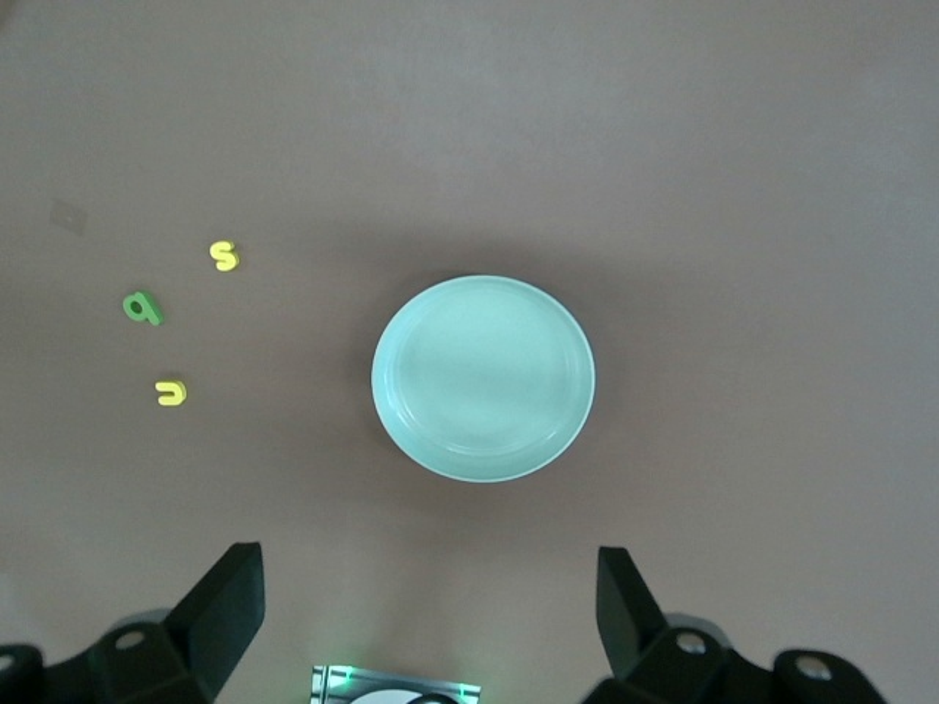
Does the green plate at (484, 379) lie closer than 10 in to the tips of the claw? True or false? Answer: False
